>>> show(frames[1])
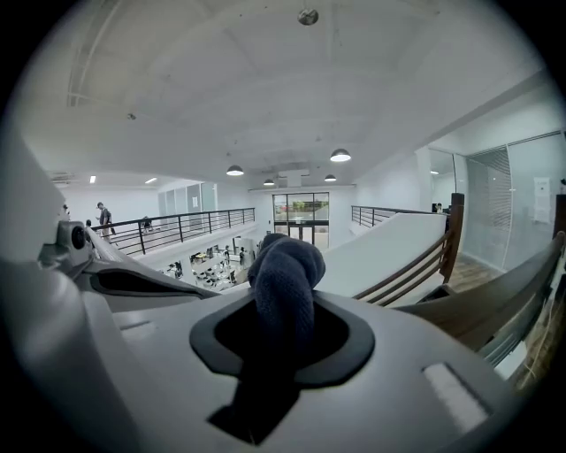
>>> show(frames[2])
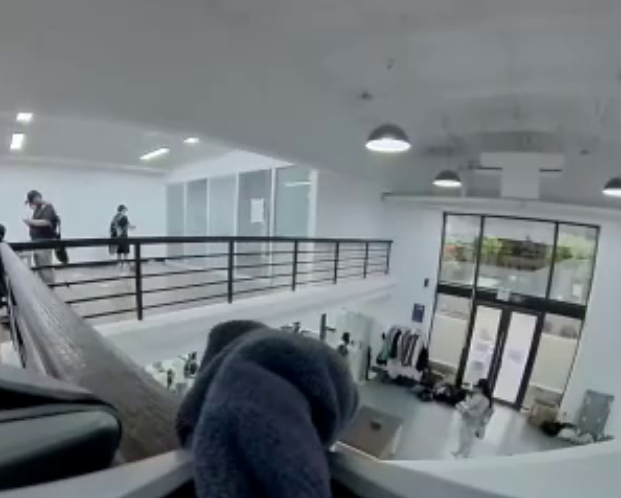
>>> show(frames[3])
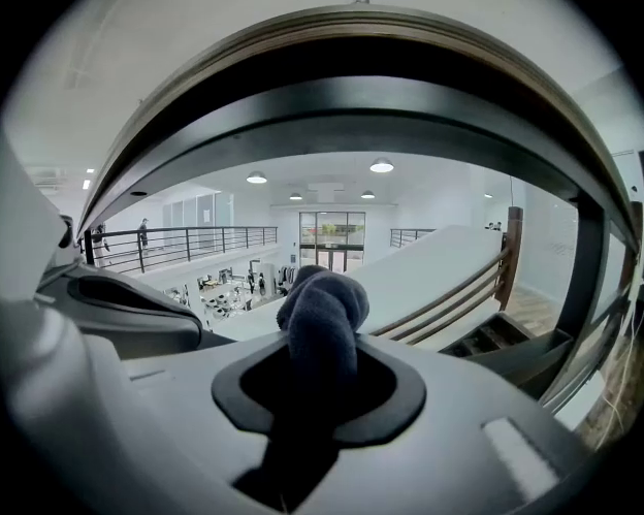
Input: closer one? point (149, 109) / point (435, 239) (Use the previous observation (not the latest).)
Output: point (149, 109)
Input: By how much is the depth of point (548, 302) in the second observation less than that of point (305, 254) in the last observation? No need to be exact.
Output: 2.2 meters
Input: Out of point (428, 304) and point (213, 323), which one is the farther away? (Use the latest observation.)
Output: point (213, 323)
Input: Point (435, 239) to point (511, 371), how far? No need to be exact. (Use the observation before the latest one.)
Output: 3.5 meters
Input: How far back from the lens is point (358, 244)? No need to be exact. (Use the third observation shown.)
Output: 7.7 meters
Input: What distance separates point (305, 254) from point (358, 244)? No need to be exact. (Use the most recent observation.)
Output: 2.8 meters
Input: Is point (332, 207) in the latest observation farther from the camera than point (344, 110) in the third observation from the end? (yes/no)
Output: yes
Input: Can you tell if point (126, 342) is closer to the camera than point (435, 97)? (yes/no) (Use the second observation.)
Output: yes
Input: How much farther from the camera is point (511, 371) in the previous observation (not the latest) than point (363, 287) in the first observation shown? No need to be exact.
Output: 4.9 meters
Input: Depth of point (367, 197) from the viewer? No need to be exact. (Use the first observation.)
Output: 4.9 meters
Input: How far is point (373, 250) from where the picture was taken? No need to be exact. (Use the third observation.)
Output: 7.5 meters
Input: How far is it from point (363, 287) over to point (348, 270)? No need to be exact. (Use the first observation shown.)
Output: 0.3 meters
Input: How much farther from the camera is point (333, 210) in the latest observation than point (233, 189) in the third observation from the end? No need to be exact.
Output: 1.3 meters
